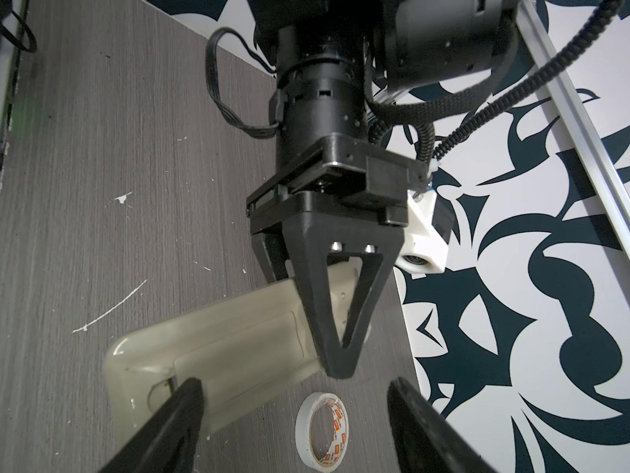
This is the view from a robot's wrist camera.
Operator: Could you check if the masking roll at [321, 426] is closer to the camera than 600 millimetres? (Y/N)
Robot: Y
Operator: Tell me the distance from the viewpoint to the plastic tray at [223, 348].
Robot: 109 millimetres
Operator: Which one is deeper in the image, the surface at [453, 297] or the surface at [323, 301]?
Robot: the surface at [453, 297]
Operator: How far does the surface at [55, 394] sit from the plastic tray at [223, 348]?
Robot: 245 millimetres
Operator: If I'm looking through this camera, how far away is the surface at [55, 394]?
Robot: 223 millimetres
